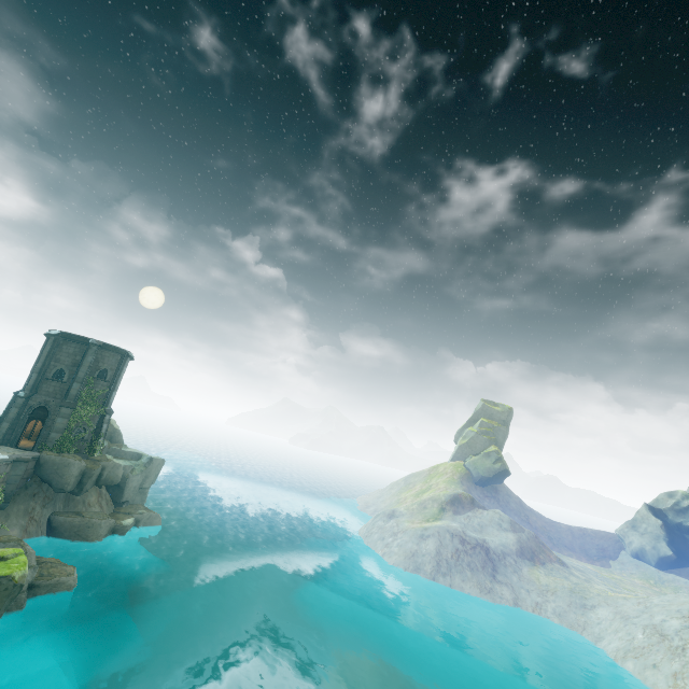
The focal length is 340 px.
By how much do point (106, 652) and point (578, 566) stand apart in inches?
2035

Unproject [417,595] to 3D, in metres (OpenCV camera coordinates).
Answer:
(6.99, 24.17, 33.12)

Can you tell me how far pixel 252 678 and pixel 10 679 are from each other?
763 inches

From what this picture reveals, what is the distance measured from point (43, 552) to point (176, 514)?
42.2 m

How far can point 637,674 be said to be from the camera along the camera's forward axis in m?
24.5

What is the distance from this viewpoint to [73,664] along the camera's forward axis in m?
17.8

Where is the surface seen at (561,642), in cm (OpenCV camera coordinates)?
(1856, 2546, 2947)

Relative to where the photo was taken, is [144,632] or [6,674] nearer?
[6,674]

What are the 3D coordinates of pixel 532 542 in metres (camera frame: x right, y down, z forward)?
(22.68, 23.85, 41.59)

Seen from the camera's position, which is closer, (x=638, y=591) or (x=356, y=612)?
(x=356, y=612)

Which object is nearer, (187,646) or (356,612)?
(187,646)

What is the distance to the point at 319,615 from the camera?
3072 cm

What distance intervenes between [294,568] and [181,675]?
19332 millimetres

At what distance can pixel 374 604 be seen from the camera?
3209 centimetres

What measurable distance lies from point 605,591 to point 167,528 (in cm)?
5744

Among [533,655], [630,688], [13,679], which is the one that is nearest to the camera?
[13,679]

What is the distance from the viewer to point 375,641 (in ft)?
95.3

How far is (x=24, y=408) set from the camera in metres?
28.2

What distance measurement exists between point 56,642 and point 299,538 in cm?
4030

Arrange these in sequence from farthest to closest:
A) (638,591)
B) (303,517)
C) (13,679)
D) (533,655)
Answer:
(303,517) > (638,591) > (533,655) > (13,679)

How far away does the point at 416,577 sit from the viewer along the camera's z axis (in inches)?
1379

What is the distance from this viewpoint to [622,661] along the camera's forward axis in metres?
25.8

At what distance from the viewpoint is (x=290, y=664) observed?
90.0ft
